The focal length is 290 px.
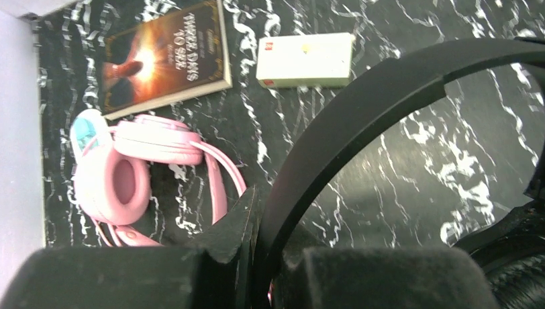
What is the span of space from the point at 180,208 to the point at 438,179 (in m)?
0.325

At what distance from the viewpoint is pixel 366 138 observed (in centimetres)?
6.3

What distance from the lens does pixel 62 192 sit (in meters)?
0.458

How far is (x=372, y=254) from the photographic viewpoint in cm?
3.4

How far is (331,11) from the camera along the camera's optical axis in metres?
0.385

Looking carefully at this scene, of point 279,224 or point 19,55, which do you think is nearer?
point 279,224

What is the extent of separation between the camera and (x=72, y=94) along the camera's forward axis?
1.589 feet

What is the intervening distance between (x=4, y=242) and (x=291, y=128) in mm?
494

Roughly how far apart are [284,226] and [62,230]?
513mm

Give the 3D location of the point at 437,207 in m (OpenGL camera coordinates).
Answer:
(0.181, -0.058, -0.318)

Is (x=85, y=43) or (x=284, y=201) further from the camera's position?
(x=85, y=43)

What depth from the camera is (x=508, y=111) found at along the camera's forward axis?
31.5 cm

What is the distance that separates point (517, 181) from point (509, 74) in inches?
4.56

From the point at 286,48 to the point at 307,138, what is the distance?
11.96 inches

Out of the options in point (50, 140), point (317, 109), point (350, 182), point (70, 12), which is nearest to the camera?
point (350, 182)

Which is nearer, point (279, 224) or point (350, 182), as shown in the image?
point (279, 224)

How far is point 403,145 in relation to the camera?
0.337 metres

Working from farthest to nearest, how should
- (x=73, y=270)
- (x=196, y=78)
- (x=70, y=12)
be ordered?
(x=70, y=12)
(x=196, y=78)
(x=73, y=270)

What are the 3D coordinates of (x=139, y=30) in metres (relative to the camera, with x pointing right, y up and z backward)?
(-0.212, 0.197, -0.456)

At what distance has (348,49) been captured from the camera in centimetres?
33.7

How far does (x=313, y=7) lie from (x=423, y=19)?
0.139 metres

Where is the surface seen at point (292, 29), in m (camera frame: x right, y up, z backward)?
(0.027, 0.169, -0.396)

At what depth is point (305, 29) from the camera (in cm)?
39.1
